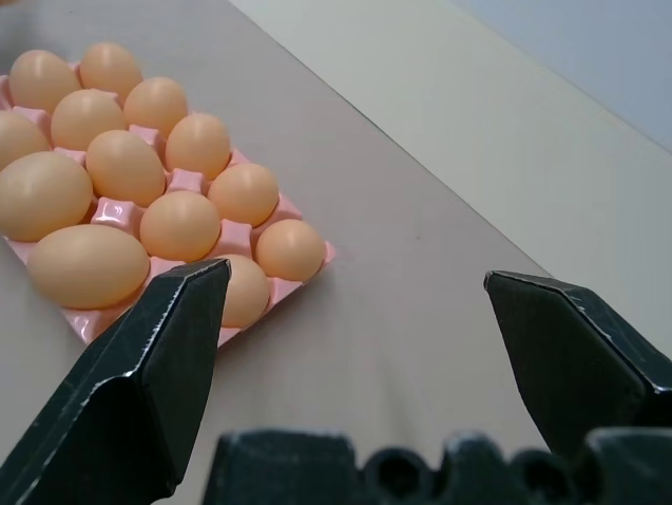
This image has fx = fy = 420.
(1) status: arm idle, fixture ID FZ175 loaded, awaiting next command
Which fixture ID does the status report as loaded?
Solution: FZ175
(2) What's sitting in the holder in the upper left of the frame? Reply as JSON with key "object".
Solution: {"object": "eggs"}
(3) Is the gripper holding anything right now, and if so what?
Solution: Nothing, the jaws are open and empty
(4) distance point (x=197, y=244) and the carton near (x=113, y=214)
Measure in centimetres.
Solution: Close to 4.6 centimetres.
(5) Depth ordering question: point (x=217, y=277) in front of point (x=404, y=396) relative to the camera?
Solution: yes
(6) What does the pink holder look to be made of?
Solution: Shiny plastic or ceramic
